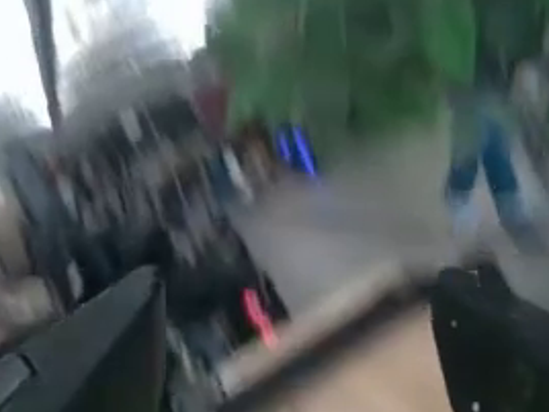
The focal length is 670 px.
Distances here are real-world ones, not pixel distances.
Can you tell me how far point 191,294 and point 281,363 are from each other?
245mm

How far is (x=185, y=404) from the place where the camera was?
0.780m

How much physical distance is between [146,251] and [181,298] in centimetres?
6.4

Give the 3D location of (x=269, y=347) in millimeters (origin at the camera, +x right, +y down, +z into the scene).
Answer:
(-8, 191, 905)

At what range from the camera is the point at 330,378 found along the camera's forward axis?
0.758m

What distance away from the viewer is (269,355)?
87.0 centimetres

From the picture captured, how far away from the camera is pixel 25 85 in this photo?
3376 mm

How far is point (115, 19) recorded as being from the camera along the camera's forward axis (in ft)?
11.192

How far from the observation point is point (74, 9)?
11.003ft

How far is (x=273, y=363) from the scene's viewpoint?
0.839 meters

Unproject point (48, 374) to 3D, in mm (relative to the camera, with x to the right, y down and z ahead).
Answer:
(-23, 17, 68)

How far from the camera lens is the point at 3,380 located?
0.219 ft

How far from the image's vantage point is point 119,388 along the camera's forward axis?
0.251ft

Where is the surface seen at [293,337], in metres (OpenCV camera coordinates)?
(0.025, 0.175, 0.895)
